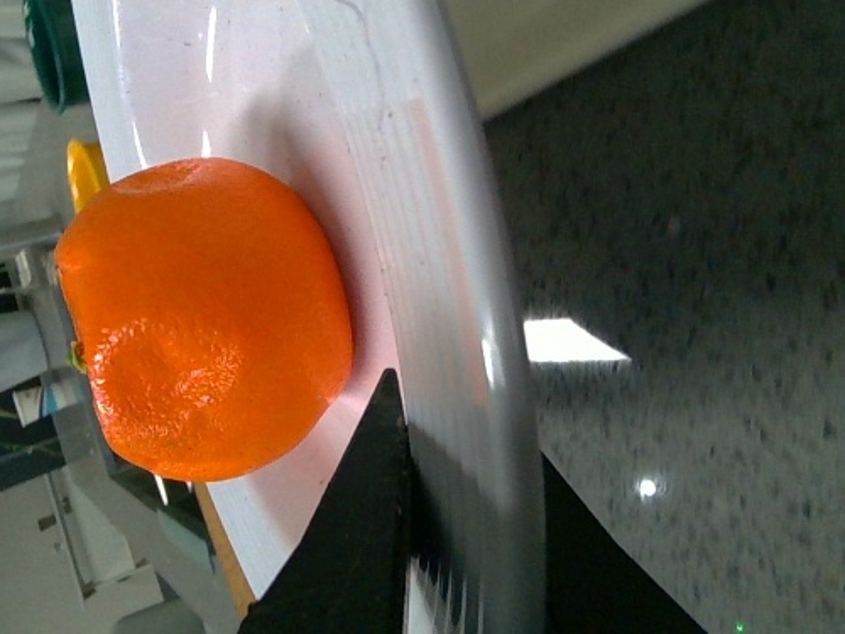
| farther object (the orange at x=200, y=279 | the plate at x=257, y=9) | the plate |
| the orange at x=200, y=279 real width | 5.6 cm |
